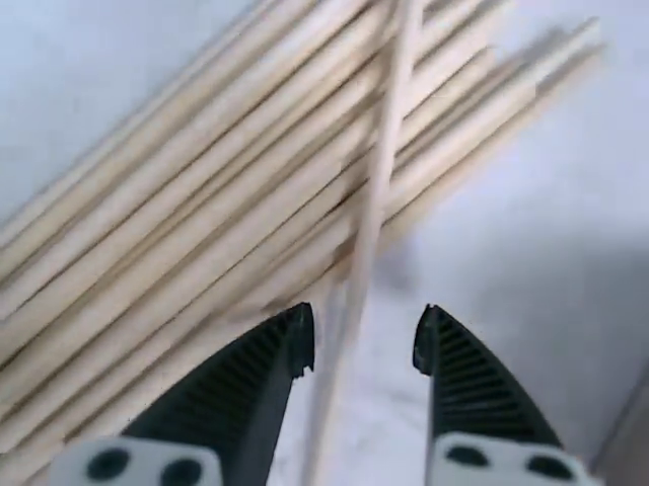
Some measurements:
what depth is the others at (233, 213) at 14.3 centimeters
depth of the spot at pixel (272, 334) 11.6 centimeters
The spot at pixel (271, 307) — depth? 14.9 centimeters
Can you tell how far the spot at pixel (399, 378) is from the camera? 15.7 centimeters
